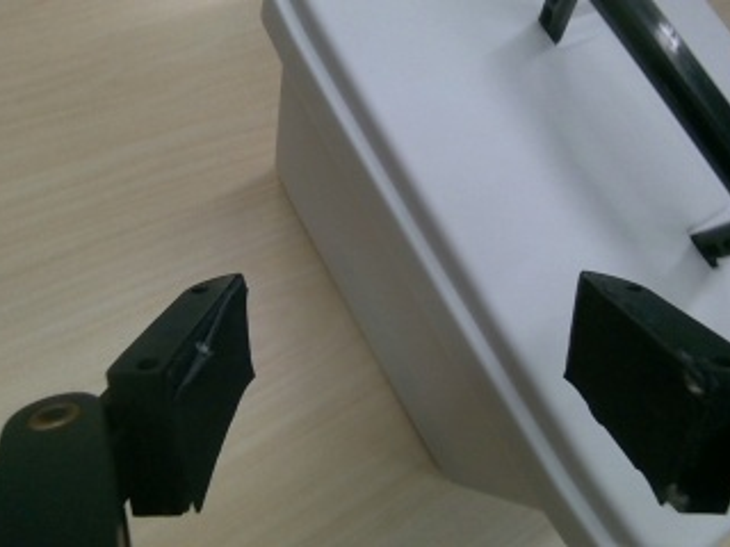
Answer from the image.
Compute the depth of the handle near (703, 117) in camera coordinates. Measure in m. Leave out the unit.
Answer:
0.135
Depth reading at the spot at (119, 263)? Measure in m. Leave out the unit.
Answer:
0.257
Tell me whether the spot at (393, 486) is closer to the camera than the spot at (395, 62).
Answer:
No.
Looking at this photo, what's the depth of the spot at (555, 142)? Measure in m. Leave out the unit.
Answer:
0.168
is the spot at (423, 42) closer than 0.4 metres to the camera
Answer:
Yes.
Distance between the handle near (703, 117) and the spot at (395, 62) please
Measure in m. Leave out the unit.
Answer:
0.091
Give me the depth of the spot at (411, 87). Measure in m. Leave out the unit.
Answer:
0.160
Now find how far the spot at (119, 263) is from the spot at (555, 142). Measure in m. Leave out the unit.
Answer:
0.216
